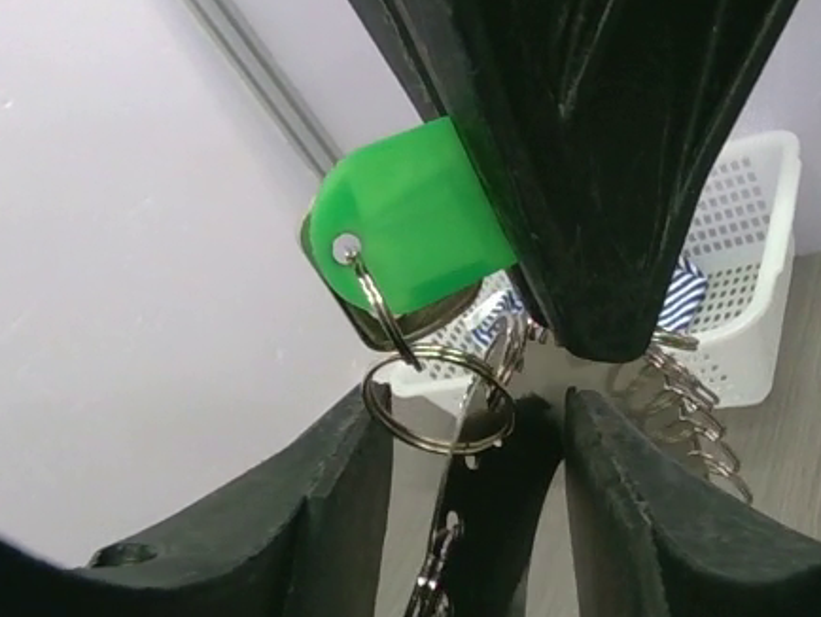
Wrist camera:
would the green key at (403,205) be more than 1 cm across Yep.
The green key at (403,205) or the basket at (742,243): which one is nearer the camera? The green key.
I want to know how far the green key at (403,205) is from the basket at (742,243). Approximately 69.2 cm.
